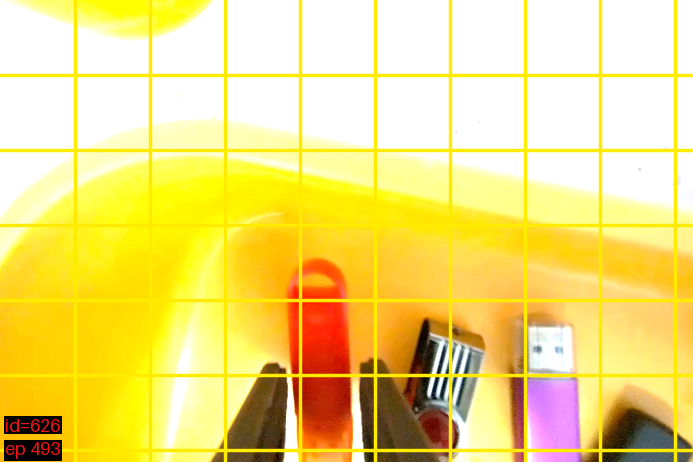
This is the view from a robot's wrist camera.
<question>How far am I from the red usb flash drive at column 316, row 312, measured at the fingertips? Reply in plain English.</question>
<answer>The red usb flash drive at column 316, row 312 sits 0.9 inches from the gripper's fingertips.</answer>
